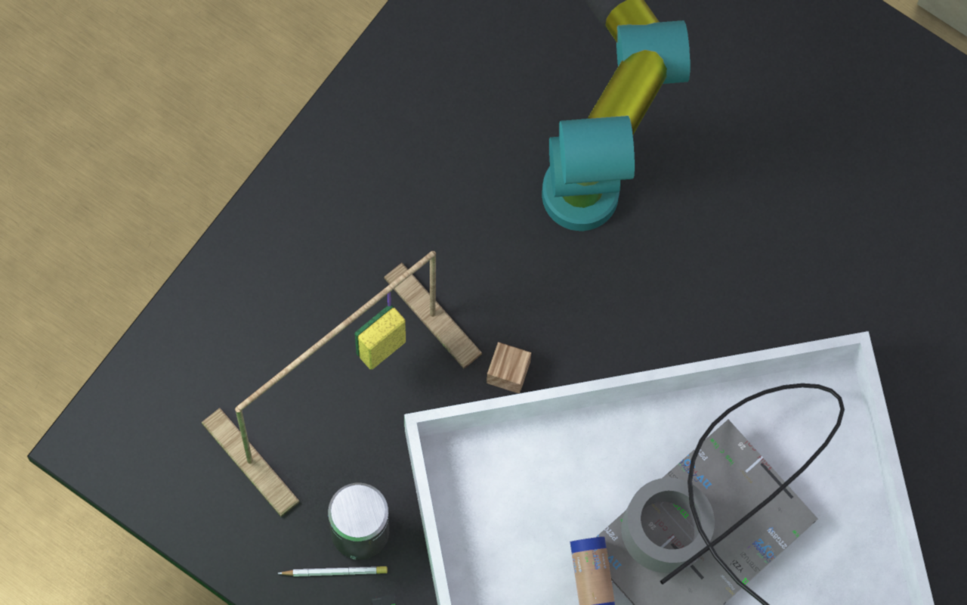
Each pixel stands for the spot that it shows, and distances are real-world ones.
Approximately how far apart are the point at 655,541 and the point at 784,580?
0.568ft

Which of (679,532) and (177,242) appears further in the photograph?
(177,242)

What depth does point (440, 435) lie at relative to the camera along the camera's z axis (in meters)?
3.818

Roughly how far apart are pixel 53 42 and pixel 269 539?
1256mm

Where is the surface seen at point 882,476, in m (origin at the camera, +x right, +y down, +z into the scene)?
(0.508, 0.222, 3.806)

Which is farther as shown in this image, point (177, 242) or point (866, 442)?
point (177, 242)

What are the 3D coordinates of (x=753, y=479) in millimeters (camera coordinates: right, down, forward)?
(342, 224, 3772)

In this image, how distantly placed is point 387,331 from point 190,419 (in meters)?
0.324

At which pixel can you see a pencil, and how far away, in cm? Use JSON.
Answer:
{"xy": [336, 571], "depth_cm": 375.7}

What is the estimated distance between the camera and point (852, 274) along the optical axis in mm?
3898

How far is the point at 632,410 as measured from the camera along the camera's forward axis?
3.833 m

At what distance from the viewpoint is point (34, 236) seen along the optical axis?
462.6 cm

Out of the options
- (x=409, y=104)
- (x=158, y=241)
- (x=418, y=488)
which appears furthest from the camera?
(x=158, y=241)

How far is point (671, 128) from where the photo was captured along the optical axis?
3.956m

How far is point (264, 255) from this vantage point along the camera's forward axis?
389.2 centimetres

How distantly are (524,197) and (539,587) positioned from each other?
1.717ft

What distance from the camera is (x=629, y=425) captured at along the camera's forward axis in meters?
3.827

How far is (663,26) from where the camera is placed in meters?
3.711
